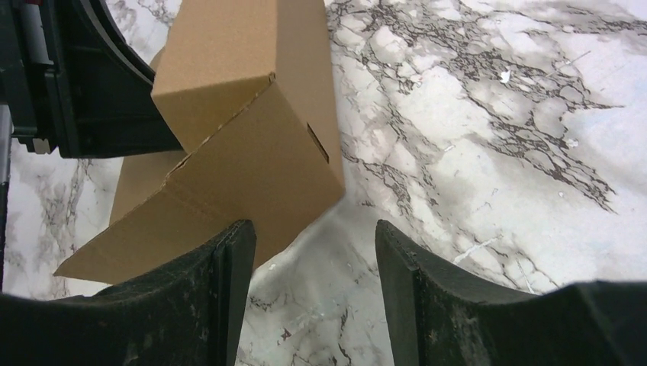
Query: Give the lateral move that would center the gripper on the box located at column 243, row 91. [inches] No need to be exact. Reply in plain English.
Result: Just about 1 inch left.
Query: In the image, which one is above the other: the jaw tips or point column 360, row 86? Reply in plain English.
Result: Point column 360, row 86 appears above the jaw tips in the image.
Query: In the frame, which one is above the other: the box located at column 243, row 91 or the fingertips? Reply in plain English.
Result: In the frame, the box located at column 243, row 91 is above the fingertips.
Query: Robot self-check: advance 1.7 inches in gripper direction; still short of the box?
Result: no
